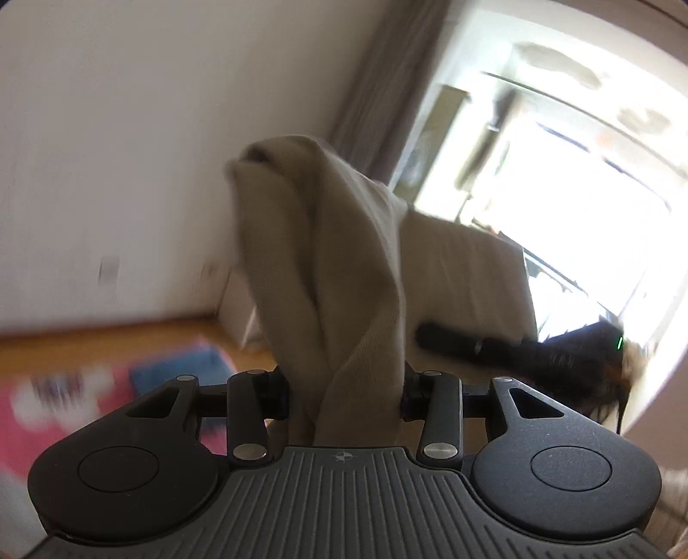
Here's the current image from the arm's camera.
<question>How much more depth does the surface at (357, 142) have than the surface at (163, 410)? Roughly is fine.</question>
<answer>1.2m.</answer>
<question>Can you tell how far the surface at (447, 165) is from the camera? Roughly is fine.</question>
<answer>1.6m.</answer>
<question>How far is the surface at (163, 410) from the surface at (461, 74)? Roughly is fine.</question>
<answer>1.9m.</answer>
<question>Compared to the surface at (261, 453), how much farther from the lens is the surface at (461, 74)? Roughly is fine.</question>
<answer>1.4m.</answer>
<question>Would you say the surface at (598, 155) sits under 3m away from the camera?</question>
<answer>Yes.</answer>
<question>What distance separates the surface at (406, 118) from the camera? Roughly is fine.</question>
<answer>1.1m.</answer>
